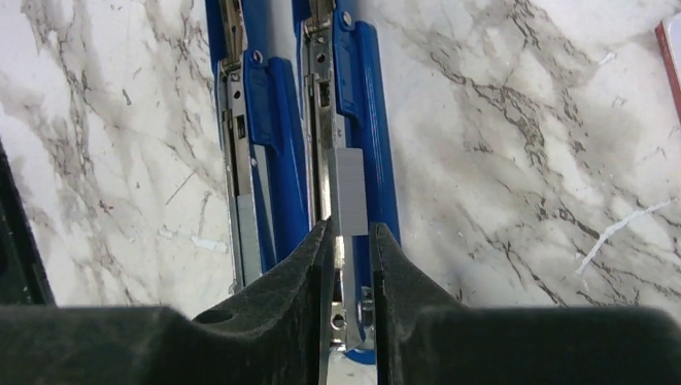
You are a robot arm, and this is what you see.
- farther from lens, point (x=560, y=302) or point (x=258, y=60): Point (x=258, y=60).
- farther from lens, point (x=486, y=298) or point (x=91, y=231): Point (x=91, y=231).
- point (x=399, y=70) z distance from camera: 199 mm.
